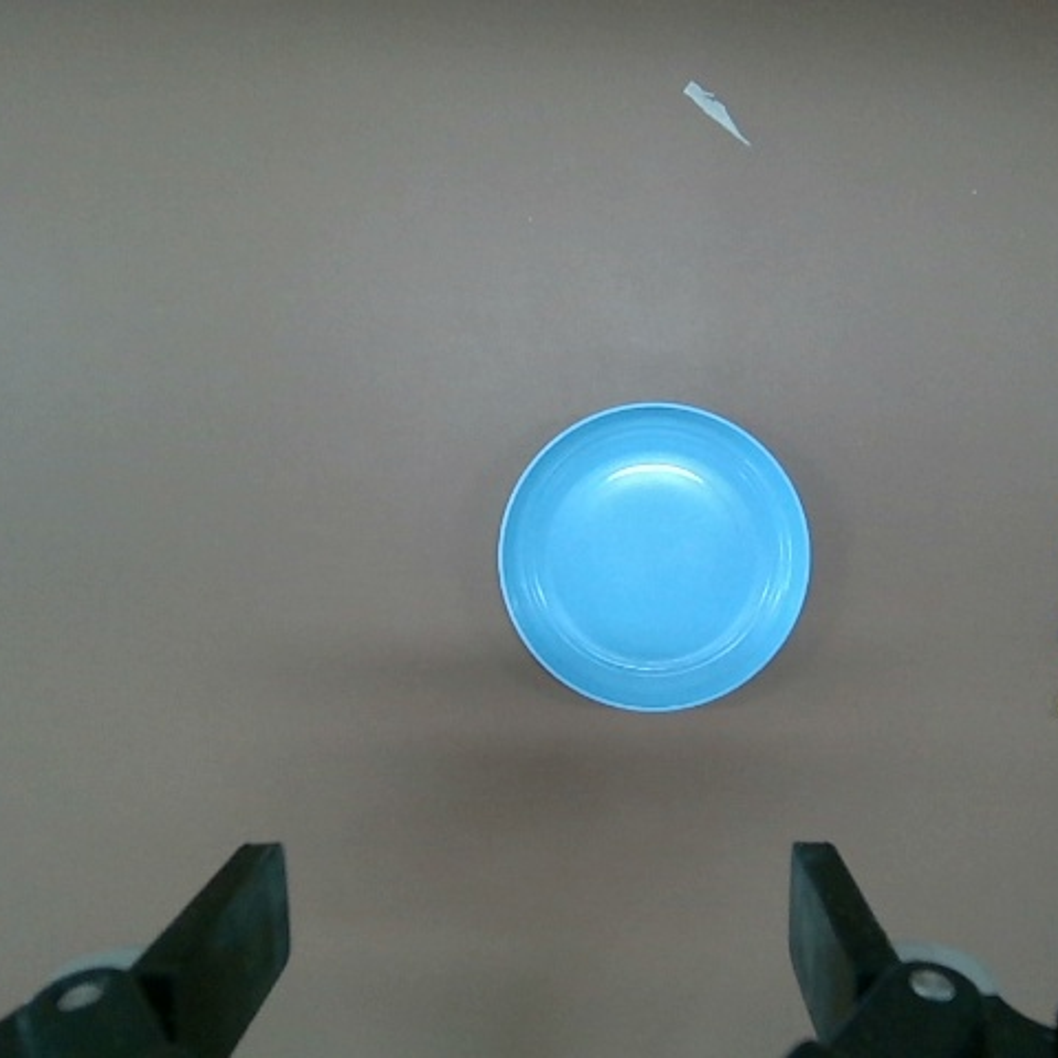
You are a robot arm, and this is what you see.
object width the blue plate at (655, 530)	19.6 cm
